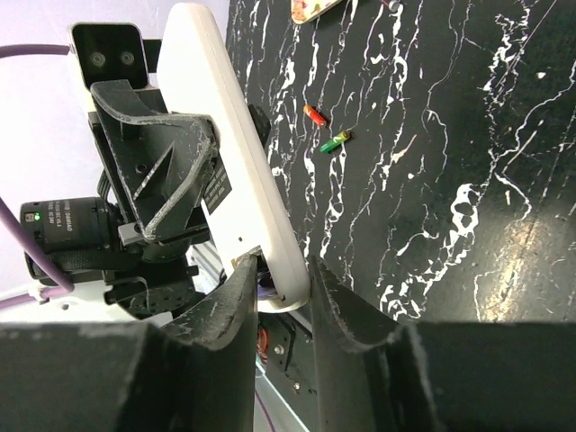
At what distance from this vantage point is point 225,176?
0.461 feet

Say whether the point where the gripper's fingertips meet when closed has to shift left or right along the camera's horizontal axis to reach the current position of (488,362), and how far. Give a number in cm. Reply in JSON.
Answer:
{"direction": "right", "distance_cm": 2.0}

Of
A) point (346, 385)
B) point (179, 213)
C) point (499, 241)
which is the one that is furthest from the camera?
point (499, 241)

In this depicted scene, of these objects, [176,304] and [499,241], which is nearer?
[499,241]

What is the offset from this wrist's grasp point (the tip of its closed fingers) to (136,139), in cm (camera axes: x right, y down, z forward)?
(-8.6, -6.5, 4.9)

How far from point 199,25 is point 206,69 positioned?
0.064ft

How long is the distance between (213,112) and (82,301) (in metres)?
0.246

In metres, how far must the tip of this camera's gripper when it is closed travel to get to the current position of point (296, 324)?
0.365

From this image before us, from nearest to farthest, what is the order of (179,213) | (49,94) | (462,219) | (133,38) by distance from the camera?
(179,213) < (133,38) < (462,219) < (49,94)

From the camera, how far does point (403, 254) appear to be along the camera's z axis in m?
0.348

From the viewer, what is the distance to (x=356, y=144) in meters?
0.396

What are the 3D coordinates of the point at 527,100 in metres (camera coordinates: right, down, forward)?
(0.173, -0.088, 0.255)

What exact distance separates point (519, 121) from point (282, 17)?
382 millimetres

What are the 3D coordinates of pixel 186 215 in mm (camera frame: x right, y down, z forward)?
(-52, -2, 175)

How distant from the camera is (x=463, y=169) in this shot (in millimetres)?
296

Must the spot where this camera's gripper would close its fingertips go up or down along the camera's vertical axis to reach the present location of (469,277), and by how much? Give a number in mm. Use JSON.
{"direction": "down", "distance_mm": 29}

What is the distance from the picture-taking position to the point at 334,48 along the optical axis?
42.2 cm

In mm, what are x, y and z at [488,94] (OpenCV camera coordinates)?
(157, -100, 278)

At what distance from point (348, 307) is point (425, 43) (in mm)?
316

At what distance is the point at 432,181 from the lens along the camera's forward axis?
0.320 meters

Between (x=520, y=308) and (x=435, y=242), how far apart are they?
0.084 m

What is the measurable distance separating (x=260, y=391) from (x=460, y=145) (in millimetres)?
480

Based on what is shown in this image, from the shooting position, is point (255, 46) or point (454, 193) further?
point (255, 46)

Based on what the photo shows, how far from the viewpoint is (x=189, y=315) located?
0.086 m

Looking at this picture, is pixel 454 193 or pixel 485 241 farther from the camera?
pixel 454 193

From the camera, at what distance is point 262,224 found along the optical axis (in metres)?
0.130

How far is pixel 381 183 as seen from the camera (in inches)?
14.49
